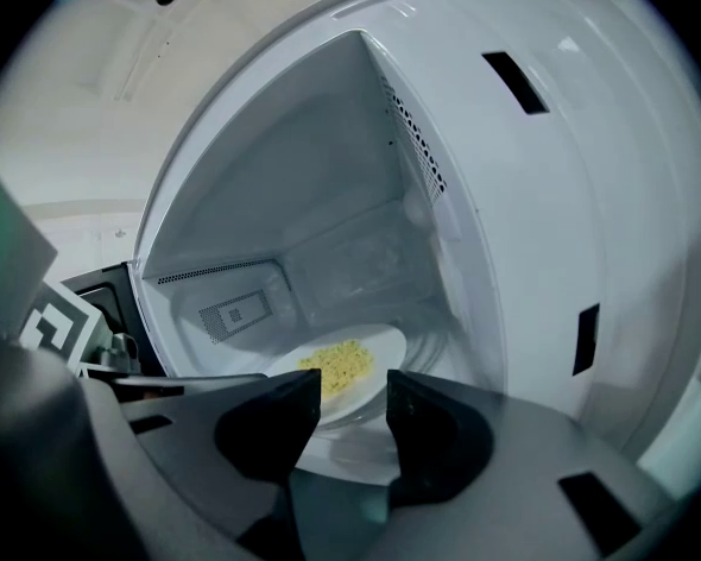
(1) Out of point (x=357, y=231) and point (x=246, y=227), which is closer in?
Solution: That would be point (x=246, y=227).
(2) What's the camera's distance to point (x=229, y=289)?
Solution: Estimated at 27 cm.
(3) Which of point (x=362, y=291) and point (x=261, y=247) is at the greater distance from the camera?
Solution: The more distant is point (x=362, y=291).
